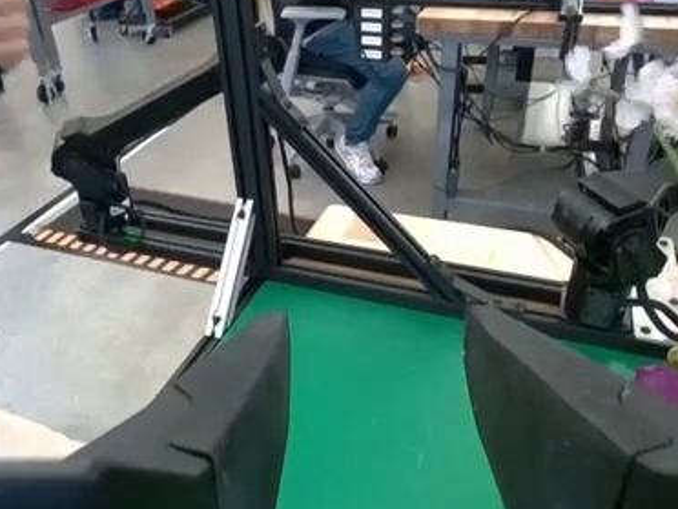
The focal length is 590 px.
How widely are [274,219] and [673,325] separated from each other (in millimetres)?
419

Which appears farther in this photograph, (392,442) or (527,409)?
(392,442)

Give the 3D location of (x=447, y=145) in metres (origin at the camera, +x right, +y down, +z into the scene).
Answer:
(0.357, -0.364, 1.970)

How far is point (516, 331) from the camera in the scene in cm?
9.2

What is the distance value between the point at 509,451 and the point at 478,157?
96.11 inches

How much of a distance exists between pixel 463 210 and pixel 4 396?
1.558m

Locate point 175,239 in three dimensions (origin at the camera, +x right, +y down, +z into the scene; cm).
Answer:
(-21.6, -2.0, 77.2)

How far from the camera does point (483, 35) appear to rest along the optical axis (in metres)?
1.708

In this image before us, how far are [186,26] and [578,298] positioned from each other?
5043mm

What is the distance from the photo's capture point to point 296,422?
0.532 m

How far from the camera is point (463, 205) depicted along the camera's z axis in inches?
81.04

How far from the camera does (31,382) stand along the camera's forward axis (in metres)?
1.703

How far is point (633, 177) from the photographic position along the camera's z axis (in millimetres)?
535

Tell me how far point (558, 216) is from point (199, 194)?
2.240m

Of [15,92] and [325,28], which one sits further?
[15,92]

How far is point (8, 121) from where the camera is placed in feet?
11.245

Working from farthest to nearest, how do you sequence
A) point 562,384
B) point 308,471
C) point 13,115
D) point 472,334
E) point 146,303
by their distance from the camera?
1. point 13,115
2. point 146,303
3. point 308,471
4. point 472,334
5. point 562,384

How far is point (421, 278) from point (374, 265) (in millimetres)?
86

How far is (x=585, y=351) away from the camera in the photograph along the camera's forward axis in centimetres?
58.7

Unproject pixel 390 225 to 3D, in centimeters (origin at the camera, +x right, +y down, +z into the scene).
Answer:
(5.3, -3.1, 61.2)

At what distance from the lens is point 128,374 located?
5.596 feet

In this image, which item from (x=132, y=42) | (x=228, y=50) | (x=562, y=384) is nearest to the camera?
(x=562, y=384)

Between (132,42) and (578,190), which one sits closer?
(578,190)
